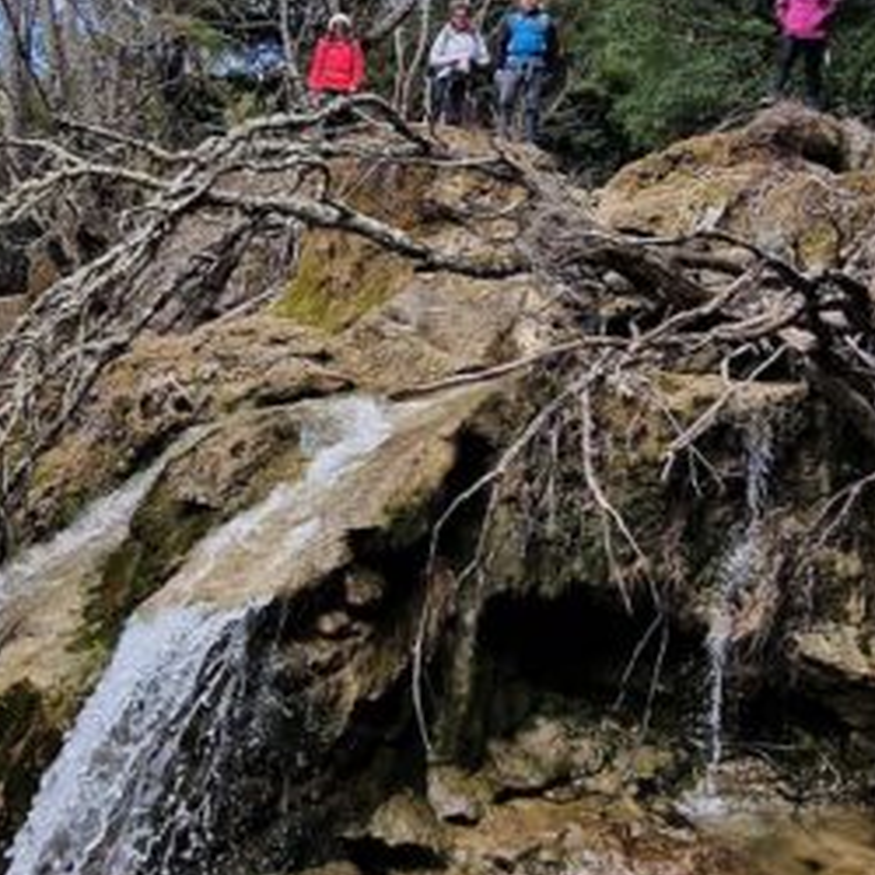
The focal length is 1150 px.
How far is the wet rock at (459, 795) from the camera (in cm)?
450.4
